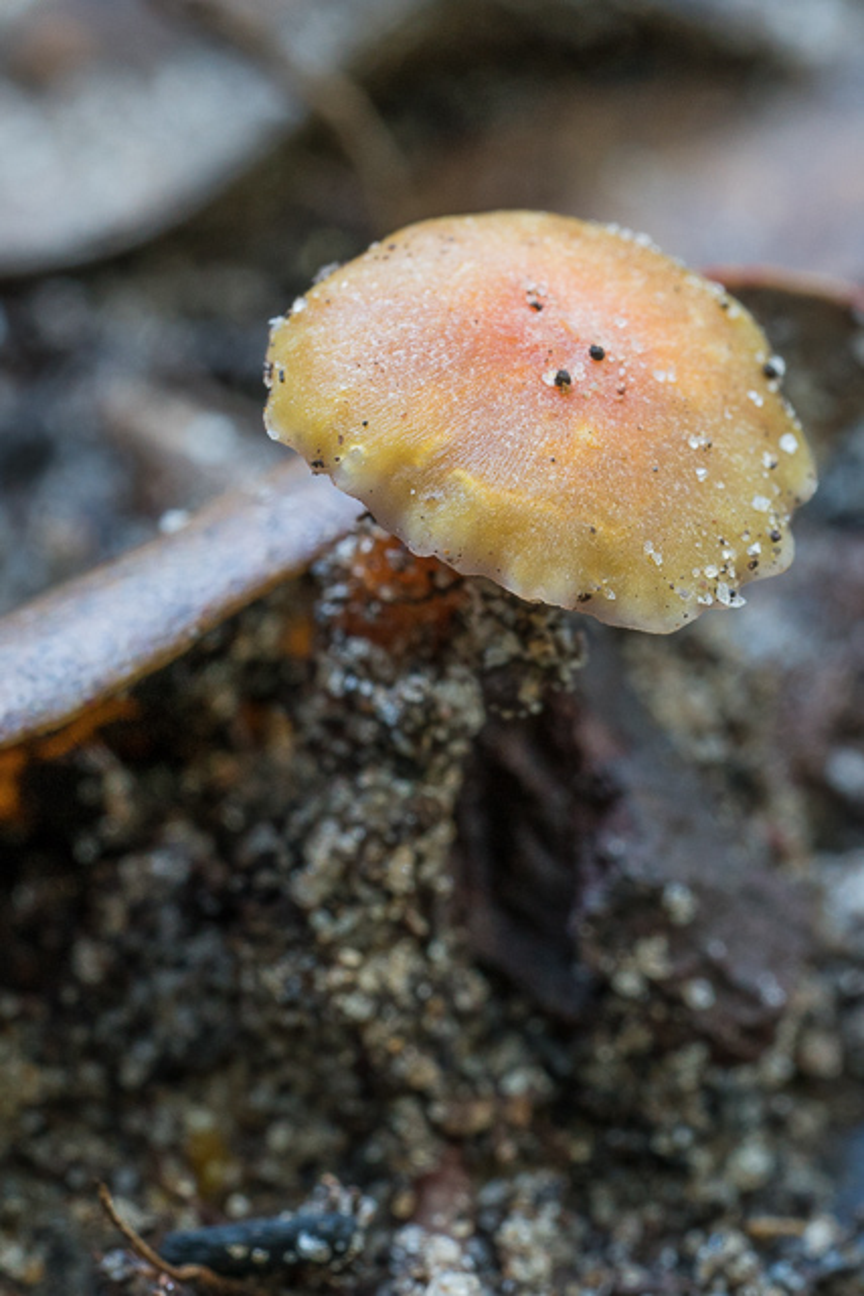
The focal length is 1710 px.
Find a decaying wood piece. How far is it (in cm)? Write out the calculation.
Position in the image: (622, 875)
Opposite edges: (488, 730), (771, 1033)
Size in the image = sqrt((771 - 488)^2 + (1033 - 730)^2) = 415 px
True size ≈ 1.4 cm
Distance = focal length * true size / size in the image = 1710 * 1.4 / 415 = 5.8 cm
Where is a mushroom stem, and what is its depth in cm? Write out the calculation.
Position in the image: (405, 792)
Opposite edges: (393, 1084), (417, 561)
Size in the image = sqrt((417 - 393)^2 + (1084 - 561)^2) = 524 px
True size ≈ 1.6 cm
Distance = focal length * true size / size in the image = 1710 * 1.6 / 524 = 5.2 cm
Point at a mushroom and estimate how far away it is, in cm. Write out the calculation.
Position in the image: (533, 497)
Opposite edges: (371, 1072), (597, 229)
Size in the image = sqrt((597 - 371)^2 + (1072 - 229)^2) = 873 px
True size ≈ 2.5 cm
Distance = focal length * true size / size in the image = 1710 * 2.5 / 873 = 4.9 cm
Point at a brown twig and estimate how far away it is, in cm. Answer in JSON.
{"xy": [162, 1264], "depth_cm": 5.1}
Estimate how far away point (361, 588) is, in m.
0.053
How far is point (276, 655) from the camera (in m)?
0.055
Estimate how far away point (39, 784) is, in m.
0.053
